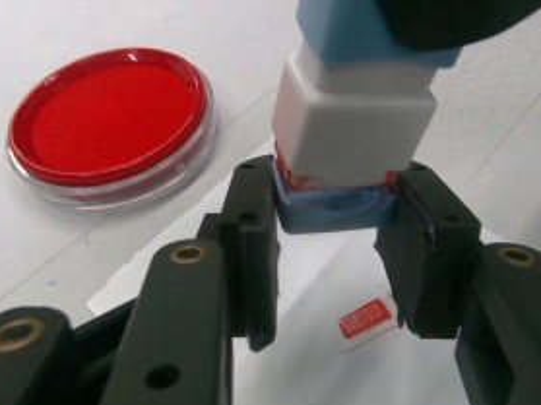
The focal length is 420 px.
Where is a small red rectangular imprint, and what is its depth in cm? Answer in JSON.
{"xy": [371, 314], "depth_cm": 12.6}
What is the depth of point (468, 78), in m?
0.18
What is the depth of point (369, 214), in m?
0.09
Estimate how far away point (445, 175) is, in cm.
15.4
